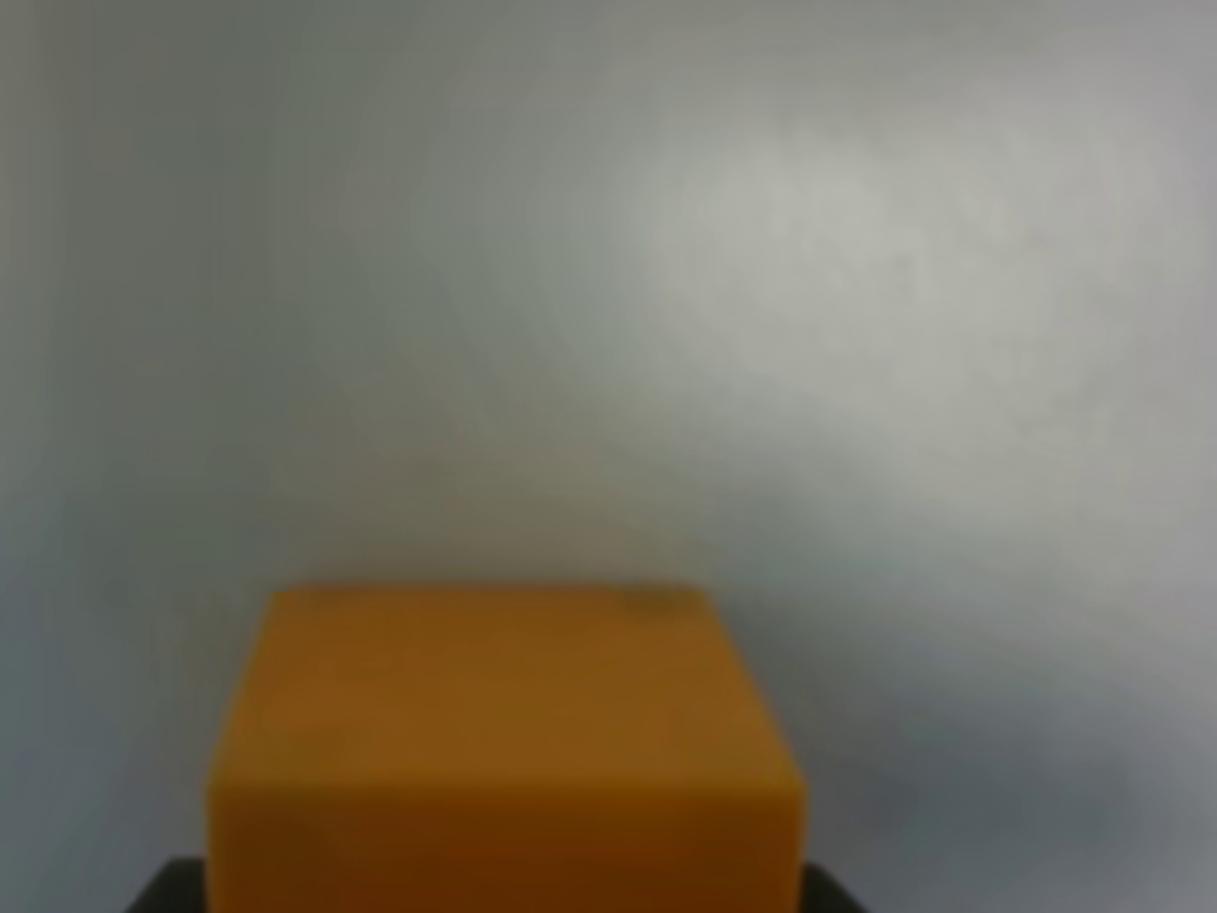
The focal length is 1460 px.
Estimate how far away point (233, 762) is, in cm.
10.2
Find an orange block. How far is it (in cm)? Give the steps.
Position in the image: (505, 812)
Edges: (208, 859), (800, 859)
Apparent span = 800 - 208 = 592 px
True span ≈ 4.1 cm
Distance = focal length × true span / apparent span = 1460 × 4.1 / 592 = 10.1 cm
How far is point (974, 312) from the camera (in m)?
0.120
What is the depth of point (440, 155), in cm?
11.9
